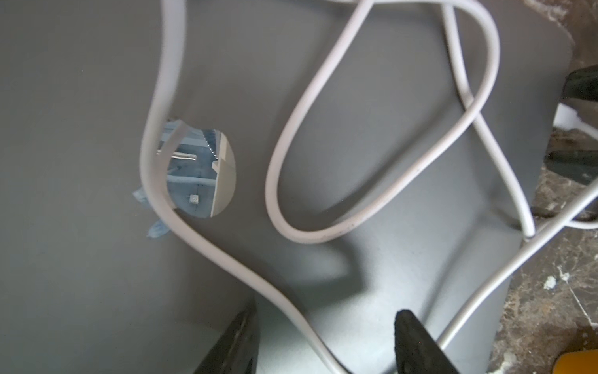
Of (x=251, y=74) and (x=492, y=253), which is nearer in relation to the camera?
(x=251, y=74)

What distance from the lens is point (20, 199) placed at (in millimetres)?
84

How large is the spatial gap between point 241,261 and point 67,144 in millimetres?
61

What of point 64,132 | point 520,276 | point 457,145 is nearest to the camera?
point 64,132

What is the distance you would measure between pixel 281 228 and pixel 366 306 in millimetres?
49

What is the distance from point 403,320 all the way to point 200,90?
0.316ft

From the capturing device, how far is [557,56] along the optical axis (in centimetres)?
11.4

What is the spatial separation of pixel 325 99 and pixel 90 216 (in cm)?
8.2

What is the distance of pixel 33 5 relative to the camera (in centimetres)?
7.8

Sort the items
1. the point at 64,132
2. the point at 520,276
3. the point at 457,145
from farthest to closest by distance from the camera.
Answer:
1. the point at 520,276
2. the point at 457,145
3. the point at 64,132

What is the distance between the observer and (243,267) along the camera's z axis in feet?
0.312

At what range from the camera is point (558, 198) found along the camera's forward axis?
0.141 meters

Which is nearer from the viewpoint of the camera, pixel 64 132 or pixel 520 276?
pixel 64 132

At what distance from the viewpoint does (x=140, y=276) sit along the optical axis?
0.092 m

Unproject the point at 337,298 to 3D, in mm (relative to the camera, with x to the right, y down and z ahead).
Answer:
(16, 41, 107)

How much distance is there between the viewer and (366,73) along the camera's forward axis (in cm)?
9.7

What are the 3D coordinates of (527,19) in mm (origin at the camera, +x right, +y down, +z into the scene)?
(104, -71, 108)

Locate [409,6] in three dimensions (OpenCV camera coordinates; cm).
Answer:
(4.3, -6.6, 9.7)

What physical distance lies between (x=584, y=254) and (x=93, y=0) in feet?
0.865

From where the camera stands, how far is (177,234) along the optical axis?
9.1 centimetres

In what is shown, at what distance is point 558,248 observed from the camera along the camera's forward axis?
0.479 ft

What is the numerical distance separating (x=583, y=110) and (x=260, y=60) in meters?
0.184

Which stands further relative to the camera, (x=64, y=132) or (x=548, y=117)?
(x=548, y=117)
